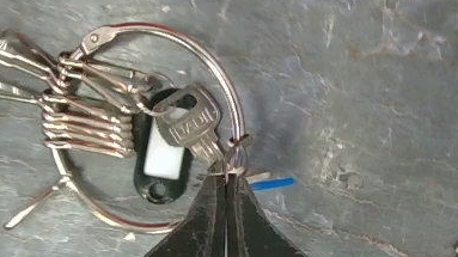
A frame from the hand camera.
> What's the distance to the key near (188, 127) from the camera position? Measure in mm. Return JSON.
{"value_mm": 202}
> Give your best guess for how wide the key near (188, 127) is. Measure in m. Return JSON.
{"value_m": 0.024}
